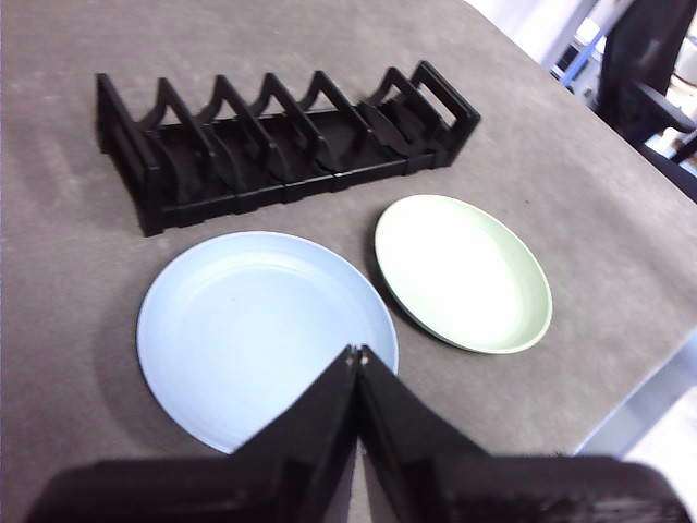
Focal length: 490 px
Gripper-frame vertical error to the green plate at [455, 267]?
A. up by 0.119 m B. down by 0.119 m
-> B
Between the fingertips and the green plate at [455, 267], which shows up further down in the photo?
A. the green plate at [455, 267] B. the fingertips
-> B
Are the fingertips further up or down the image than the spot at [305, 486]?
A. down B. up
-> B
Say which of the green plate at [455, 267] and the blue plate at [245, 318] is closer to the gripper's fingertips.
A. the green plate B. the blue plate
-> B
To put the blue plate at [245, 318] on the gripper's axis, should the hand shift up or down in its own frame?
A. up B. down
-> B
